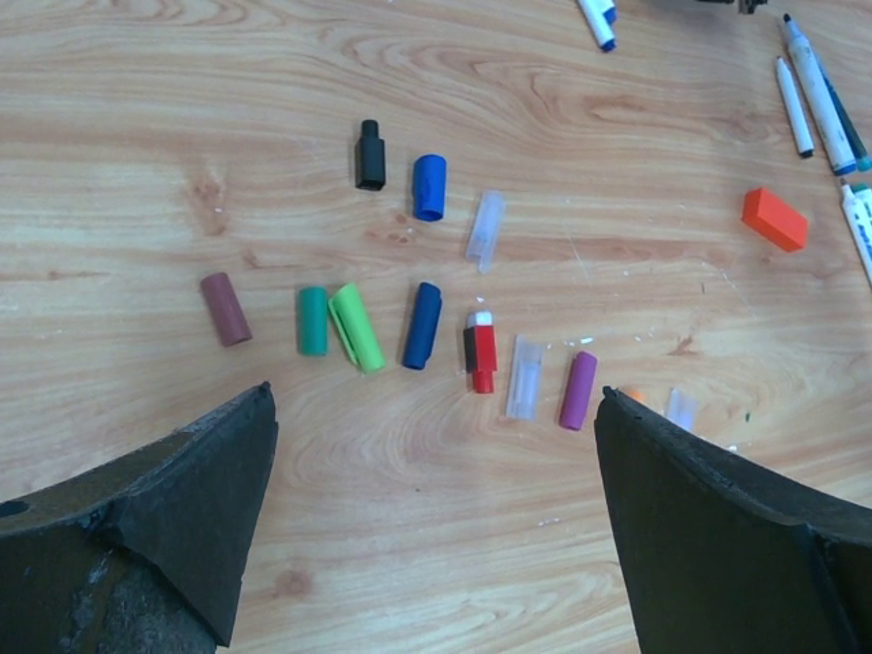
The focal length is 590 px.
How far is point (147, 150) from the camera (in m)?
0.26
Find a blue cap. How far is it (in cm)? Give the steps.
Position in the image: (429, 176)
Endpoints: (429, 154), (429, 221)
Apparent size = 221 - 154 = 67 px
Real size: about 3.4 cm
Distance from the camera = focal length * real size / apparent size = 590 * 3.4 / 67 = 29.9 cm
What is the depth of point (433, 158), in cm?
29.9
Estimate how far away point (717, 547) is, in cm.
8.5
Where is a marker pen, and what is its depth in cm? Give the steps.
Position in the image: (795, 109)
Endpoints: (780, 57), (808, 157)
Apparent size = sqrt((808 - 780)^2 + (157 - 57)^2) = 104 px
Real size: about 8.4 cm
Distance from the camera = focal length * real size / apparent size = 590 * 8.4 / 104 = 47.7 cm
